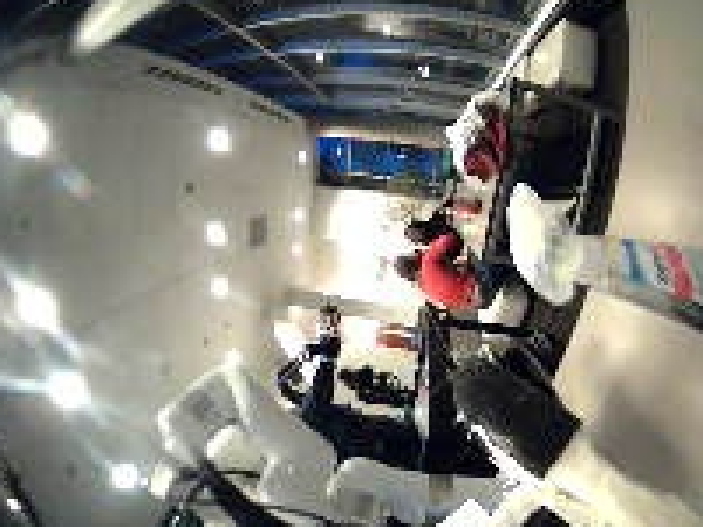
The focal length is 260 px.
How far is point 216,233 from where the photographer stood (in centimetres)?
415.4

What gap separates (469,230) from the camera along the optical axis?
64.92 inches

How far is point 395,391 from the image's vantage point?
113.8cm

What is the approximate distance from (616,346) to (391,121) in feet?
18.693

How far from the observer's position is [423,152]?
5860mm

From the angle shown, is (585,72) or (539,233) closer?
(539,233)

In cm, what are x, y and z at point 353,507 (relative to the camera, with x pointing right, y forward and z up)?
(-2.3, 30.4, -35.6)

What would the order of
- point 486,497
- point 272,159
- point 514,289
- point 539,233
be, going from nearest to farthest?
point 539,233 → point 486,497 → point 514,289 → point 272,159

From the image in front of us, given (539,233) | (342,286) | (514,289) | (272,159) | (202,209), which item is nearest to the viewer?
(539,233)

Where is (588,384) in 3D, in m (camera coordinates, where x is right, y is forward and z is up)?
(0.359, 0.279, -0.191)

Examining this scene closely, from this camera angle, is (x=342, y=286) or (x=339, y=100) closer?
(x=339, y=100)

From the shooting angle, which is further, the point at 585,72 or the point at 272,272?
the point at 272,272

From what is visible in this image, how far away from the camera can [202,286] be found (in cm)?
398.9

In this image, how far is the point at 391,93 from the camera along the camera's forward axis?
4.405m

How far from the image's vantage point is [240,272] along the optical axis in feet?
15.561

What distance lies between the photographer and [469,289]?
173.1 centimetres

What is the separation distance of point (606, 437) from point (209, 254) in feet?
15.260

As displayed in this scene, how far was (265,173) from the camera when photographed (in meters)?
4.979

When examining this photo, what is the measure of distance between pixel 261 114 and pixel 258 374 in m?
4.892

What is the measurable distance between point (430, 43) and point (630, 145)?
373.8 centimetres

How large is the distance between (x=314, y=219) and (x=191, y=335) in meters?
3.939

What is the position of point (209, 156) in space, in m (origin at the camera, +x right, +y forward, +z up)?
(-2.186, 3.780, 1.582)

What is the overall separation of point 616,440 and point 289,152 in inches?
241.14
